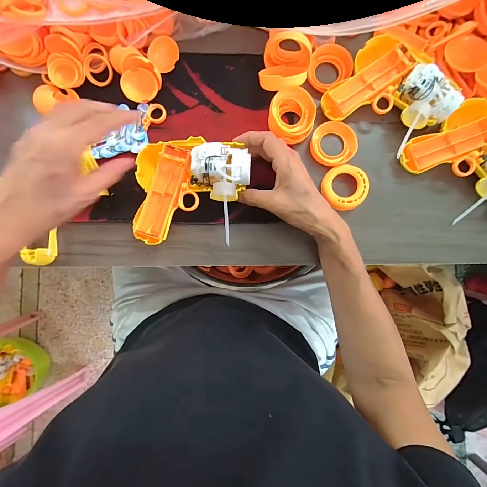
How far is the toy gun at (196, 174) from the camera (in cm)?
31.2
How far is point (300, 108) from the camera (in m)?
0.329
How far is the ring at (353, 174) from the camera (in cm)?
34.3
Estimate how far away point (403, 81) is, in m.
0.319
